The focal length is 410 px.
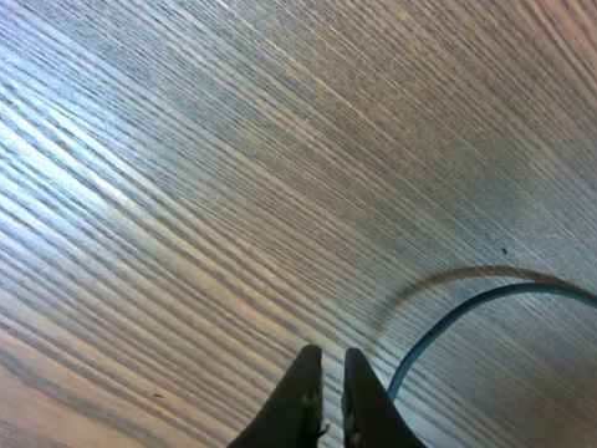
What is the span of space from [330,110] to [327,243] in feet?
0.164

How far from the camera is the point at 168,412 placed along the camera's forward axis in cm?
19.8

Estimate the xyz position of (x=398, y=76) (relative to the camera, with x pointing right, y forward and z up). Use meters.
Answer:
(0.033, 0.128, 0.048)

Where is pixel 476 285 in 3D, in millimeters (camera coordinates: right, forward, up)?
(74, 161, -25)

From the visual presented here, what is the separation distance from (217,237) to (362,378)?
0.095m

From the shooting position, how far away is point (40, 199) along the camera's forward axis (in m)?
0.153

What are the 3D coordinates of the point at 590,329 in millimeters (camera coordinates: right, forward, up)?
(131, 168, -47)

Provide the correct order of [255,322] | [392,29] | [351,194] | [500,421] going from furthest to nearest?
1. [500,421]
2. [255,322]
3. [351,194]
4. [392,29]

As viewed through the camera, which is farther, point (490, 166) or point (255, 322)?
point (255, 322)

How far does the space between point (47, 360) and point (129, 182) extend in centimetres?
9.8

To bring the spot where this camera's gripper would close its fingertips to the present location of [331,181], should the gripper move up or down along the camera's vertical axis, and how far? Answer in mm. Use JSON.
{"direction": "up", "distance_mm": 49}

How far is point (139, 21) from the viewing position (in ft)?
0.413

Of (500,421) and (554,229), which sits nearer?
(554,229)

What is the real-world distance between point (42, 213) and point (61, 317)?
48 mm

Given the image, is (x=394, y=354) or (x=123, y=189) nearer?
(x=123, y=189)

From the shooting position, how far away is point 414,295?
0.164 m

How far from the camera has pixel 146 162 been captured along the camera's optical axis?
145mm

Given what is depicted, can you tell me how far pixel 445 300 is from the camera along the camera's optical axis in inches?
6.46

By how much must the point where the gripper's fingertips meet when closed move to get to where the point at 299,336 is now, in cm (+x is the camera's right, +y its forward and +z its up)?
(-0.8, 8.0, -1.5)

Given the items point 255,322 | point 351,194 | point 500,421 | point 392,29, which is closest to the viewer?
point 392,29

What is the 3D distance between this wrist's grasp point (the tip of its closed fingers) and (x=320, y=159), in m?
0.073

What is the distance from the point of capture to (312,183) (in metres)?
0.145

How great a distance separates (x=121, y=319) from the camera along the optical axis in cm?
17.5

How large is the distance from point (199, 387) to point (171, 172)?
0.339 ft

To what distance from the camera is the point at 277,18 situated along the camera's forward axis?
123 millimetres

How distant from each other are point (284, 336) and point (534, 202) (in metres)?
0.115

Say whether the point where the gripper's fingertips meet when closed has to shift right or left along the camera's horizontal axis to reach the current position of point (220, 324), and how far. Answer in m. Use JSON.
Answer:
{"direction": "left", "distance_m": 0.040}
